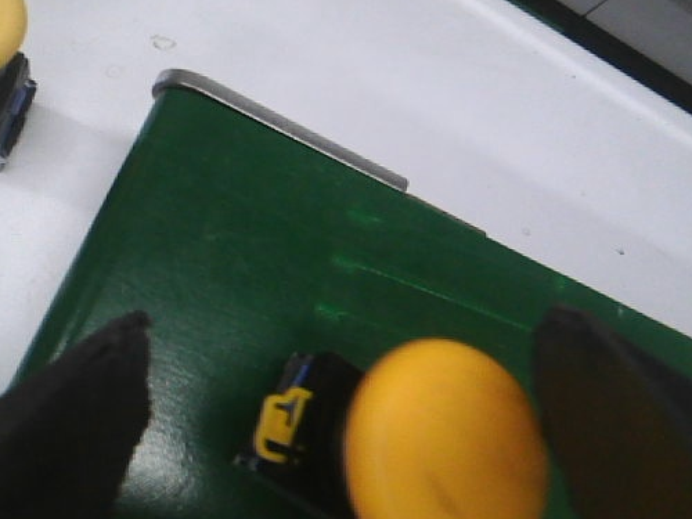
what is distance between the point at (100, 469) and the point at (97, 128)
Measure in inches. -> About 7.0 in.
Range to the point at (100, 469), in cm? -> About 10.1 cm from the camera.
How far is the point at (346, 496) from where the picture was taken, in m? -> It's 0.157 m away.
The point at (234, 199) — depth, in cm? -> Roughly 19.0 cm.
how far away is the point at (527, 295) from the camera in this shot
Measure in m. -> Maybe 0.221 m.
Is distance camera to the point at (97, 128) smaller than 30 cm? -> Yep
